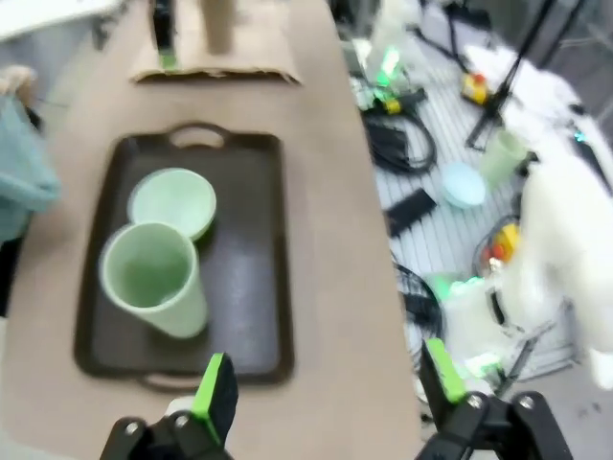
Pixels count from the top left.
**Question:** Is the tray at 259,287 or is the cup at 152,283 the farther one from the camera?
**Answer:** tray

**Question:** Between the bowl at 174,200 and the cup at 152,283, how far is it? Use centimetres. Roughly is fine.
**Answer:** 13

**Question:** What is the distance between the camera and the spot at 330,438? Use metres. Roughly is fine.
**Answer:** 0.38

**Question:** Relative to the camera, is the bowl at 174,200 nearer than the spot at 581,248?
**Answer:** no

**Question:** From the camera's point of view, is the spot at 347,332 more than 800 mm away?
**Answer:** no

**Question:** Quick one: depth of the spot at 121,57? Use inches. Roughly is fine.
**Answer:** 26

